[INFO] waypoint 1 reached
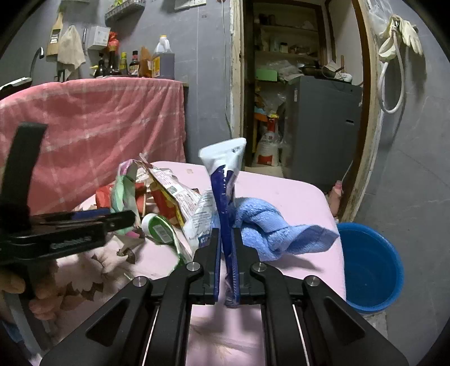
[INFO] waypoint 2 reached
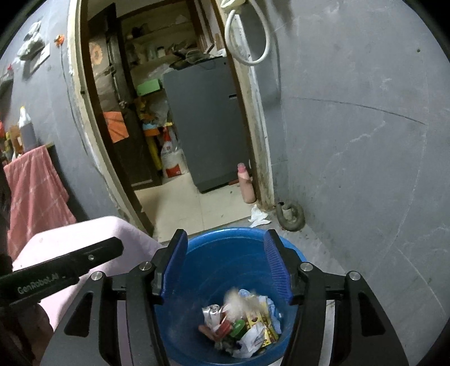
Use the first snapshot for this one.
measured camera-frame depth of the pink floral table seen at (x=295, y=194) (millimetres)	311
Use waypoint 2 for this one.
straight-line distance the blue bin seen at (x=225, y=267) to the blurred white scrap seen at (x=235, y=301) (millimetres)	112
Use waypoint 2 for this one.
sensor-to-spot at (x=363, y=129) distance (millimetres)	298
